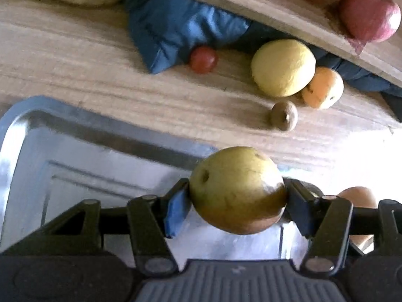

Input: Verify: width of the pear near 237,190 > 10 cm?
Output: Nope
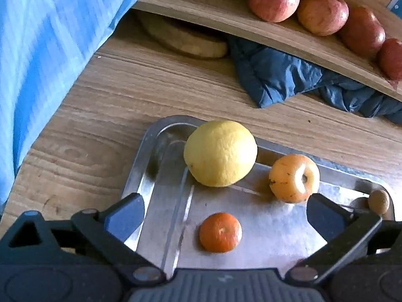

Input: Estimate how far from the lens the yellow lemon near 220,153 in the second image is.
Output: 20.2 cm
